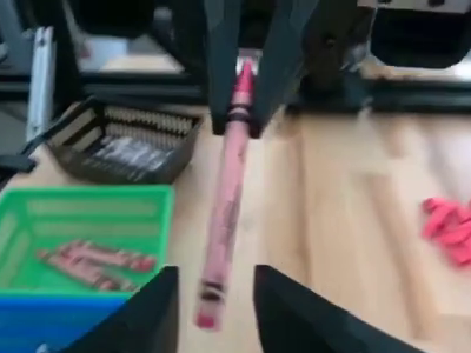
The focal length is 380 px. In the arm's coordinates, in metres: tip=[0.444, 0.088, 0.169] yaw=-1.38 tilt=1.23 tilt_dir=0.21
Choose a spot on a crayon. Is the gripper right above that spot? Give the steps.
Crayon: pixel (225, 194)
Where the gripper would land: (222, 278)
Offset right in the picture ≈ 0.003 m
Offset up in the picture ≈ 0.020 m
Picture right, in the arm's axes = (cos(yaw), sin(yaw)) = (cos(-1.38), sin(-1.38)) = (0.190, -0.982)
Picture up, in the arm's axes = (-sin(yaw), cos(yaw)) = (0.982, 0.190)
Move = offset right × picture right + offset up × picture up = 0.003 × (0.190, -0.982) + 0.020 × (0.982, 0.190) = (0.020, 0.001) m
Target = tip + move = (0.444, 0.088) + (0.020, 0.001) = (0.464, 0.089) m
Length of the move = √(0.020² + 0.001²) = 0.02002 m
Lined up (within 0.02 m)? 0.02002 ≥ 0.02, so no
